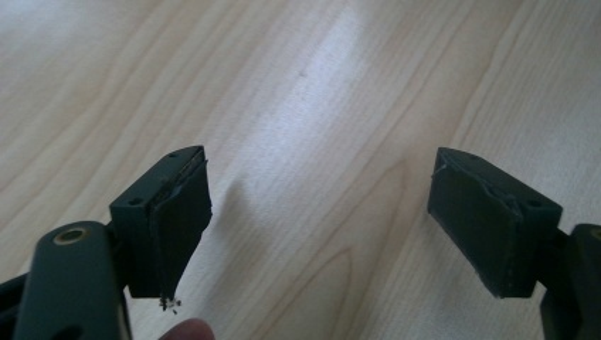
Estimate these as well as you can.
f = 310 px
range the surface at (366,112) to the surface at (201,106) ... 7 cm.
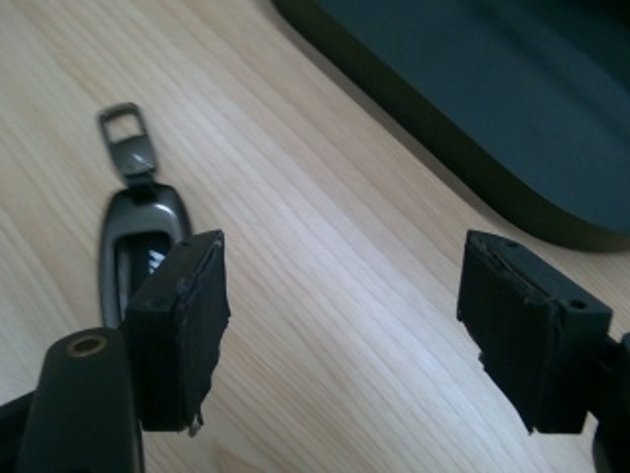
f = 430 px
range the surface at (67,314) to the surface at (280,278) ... 9 cm.
